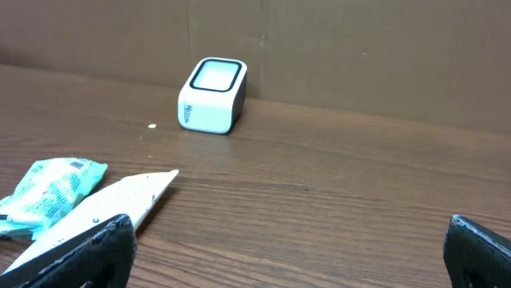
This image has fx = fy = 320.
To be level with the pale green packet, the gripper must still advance 0.202 metres.
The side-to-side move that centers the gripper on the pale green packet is 0.240 metres left.
